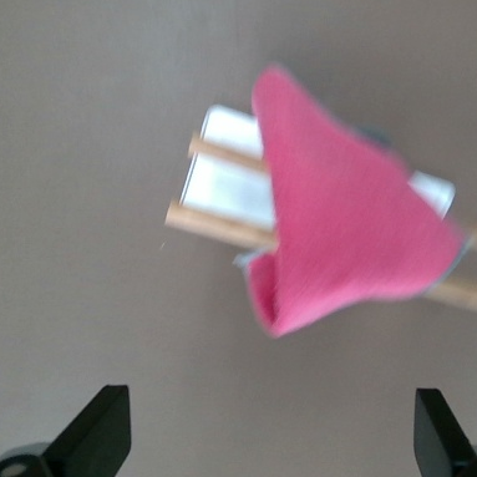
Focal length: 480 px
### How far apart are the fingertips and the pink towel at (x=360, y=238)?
around 13.4 centimeters

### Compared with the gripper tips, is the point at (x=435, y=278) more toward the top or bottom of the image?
top

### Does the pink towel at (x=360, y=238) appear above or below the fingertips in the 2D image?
above

